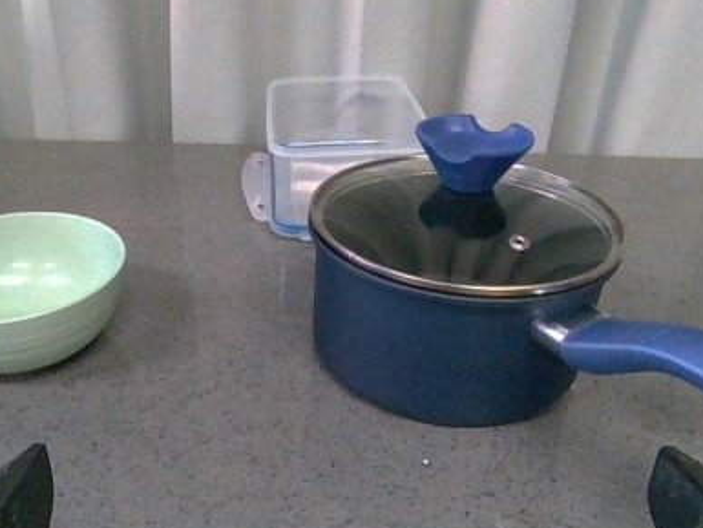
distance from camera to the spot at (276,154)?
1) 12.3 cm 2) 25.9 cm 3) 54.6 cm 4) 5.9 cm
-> 3
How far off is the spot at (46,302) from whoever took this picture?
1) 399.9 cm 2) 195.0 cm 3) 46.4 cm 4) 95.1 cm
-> 3
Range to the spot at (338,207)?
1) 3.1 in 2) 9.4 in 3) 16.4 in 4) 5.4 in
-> 3
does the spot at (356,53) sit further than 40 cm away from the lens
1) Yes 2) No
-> 1
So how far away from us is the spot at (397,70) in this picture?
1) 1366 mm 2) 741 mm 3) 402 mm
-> 2
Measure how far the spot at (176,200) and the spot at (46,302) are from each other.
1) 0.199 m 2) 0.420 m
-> 1
